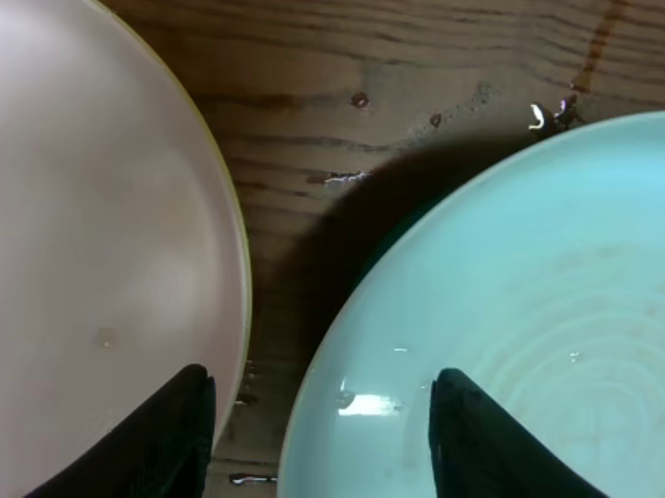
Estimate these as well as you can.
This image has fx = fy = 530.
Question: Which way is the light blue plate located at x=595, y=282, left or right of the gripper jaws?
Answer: right

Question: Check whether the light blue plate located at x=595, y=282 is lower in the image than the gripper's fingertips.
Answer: no

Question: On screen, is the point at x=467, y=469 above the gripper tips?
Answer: no

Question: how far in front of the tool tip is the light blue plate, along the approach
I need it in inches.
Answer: 2.4

